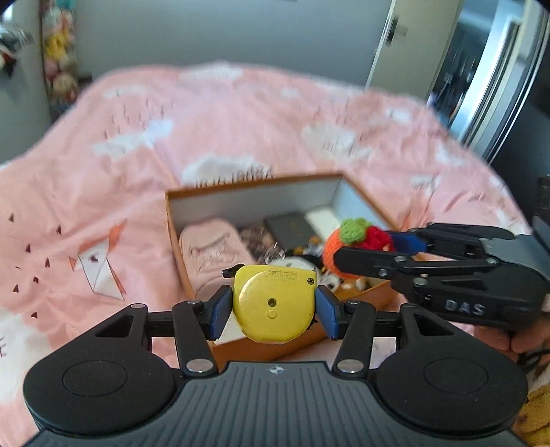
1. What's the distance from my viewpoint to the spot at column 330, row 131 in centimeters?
65.4 cm
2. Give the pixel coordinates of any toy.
column 358, row 241
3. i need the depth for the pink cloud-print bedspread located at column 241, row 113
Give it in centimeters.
52.8 cm
